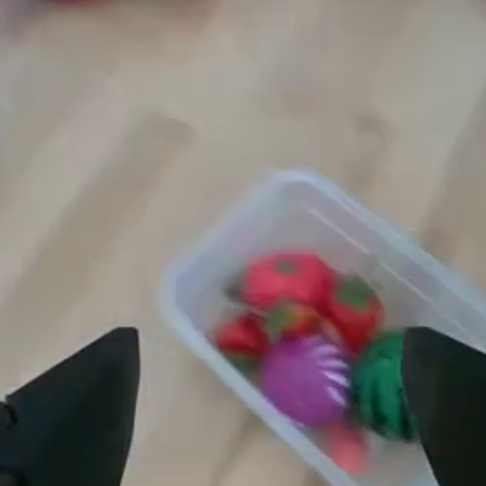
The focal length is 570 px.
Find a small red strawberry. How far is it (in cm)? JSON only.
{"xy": [354, 308], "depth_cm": 32.8}
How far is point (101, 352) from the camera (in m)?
0.09
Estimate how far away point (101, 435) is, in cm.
8.3
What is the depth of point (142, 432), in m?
0.35
